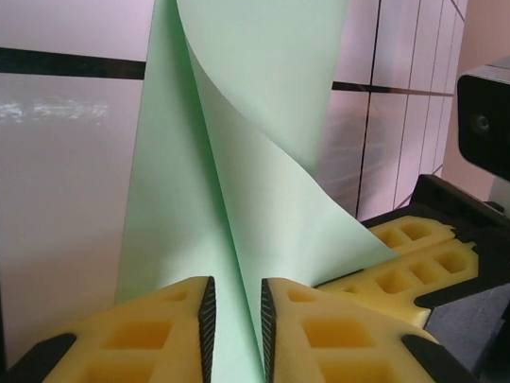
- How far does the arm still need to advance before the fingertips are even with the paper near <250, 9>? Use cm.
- 5.0 centimetres
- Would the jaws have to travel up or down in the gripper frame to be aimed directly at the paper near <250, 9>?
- Up
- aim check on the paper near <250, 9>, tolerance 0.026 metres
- No
